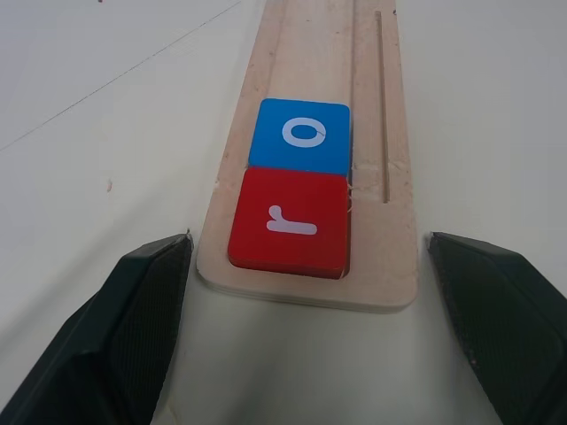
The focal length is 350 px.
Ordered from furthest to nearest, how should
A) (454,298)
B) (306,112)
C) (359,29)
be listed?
(359,29) → (306,112) → (454,298)

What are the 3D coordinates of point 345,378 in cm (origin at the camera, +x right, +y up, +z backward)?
(1.5, -4.0, -8.6)

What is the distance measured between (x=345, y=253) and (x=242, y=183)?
39mm

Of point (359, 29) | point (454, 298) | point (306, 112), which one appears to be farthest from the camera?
point (359, 29)

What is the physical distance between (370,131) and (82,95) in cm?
12.1

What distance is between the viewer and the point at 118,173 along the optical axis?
0.396 ft

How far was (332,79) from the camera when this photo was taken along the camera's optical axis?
13.3 centimetres

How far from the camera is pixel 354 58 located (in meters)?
0.139

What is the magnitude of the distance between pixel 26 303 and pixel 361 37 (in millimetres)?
155

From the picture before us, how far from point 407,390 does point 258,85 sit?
11.2 cm

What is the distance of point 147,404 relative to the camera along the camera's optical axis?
7.0cm

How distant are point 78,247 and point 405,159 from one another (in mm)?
106

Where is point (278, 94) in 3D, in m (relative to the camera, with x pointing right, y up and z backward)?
(-0.002, 0.045, -0.129)

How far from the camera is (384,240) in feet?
0.313

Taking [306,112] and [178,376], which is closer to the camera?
[178,376]

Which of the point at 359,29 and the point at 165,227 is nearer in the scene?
the point at 165,227

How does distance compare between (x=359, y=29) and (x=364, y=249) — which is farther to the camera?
(x=359, y=29)

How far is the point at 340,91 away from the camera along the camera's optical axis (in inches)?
5.09

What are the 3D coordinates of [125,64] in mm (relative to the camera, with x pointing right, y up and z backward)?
(-72, 69, -157)

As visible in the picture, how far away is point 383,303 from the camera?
0.087m

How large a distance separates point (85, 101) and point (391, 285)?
0.461 ft

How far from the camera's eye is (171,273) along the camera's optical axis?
80 mm

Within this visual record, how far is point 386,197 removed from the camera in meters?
0.103
